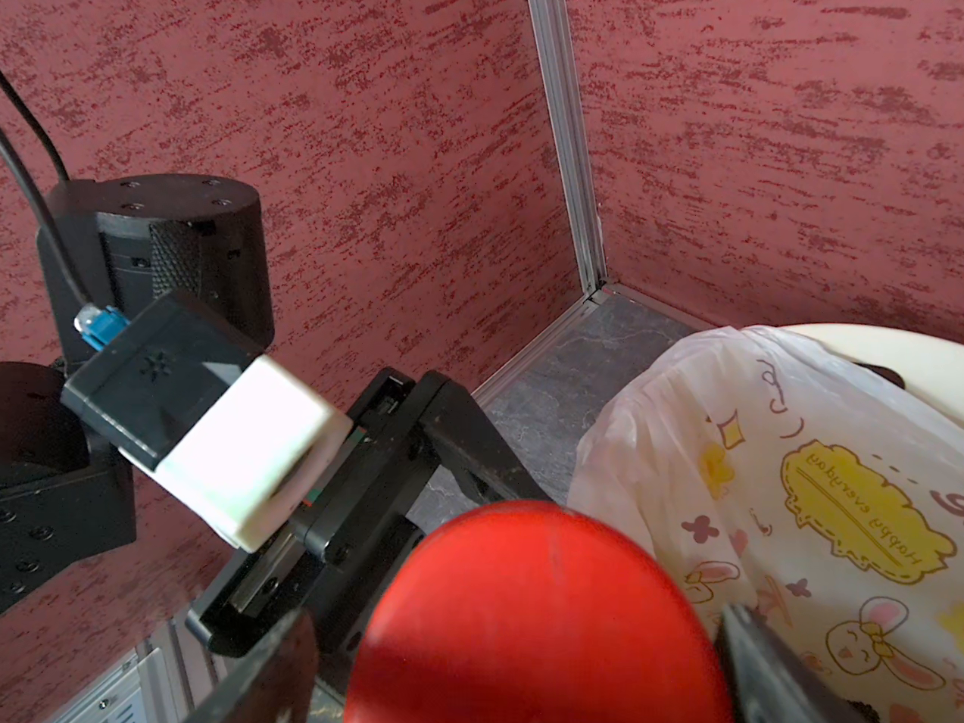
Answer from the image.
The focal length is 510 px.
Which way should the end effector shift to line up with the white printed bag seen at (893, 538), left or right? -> Going by the photo, right.
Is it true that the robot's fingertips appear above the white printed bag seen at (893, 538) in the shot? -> No.
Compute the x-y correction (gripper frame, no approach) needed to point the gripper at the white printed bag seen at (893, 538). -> Shift 0.242 meters to the right and 0.156 meters down.
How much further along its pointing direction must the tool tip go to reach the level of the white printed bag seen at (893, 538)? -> Around 0.180 meters to go.
